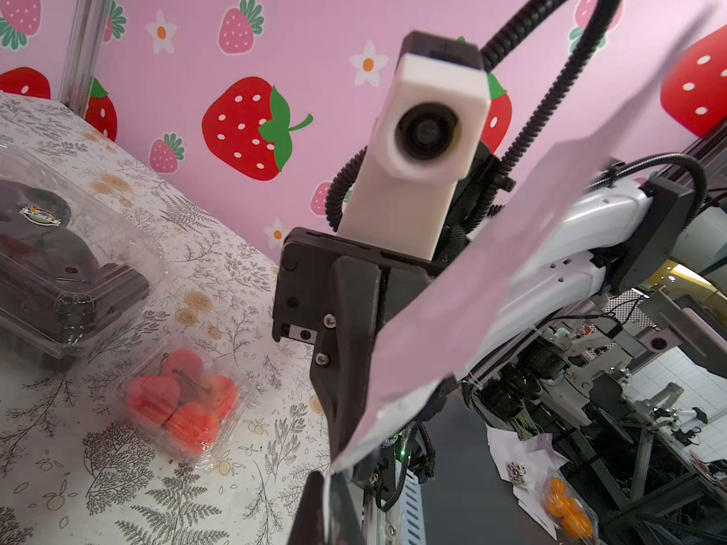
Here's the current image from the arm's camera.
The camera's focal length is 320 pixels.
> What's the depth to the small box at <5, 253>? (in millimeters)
226
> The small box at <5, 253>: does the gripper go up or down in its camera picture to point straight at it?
up
